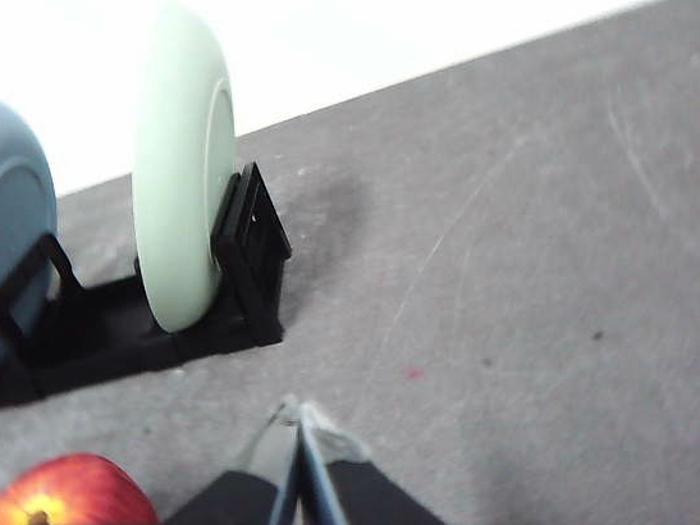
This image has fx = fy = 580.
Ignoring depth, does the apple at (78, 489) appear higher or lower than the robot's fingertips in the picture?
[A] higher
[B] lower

[B]

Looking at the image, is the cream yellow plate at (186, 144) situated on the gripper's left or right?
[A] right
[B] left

[B]

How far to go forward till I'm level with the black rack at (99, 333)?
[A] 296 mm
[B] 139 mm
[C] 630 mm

[A]

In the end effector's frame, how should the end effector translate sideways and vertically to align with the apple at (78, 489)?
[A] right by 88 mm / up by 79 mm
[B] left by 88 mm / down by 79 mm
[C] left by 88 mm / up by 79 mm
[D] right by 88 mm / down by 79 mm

[B]

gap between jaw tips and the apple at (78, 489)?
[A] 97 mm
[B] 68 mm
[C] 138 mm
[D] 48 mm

[C]

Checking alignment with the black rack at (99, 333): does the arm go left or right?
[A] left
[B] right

[A]

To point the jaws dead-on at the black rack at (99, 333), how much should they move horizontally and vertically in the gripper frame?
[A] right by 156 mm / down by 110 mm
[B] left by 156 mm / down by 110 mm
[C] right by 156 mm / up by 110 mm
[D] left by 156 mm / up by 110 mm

[B]

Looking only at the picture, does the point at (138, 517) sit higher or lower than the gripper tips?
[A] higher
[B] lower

[B]

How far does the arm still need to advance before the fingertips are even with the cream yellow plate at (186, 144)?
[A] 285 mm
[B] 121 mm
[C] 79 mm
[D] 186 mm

[D]

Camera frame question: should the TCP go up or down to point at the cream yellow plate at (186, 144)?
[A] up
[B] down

[A]

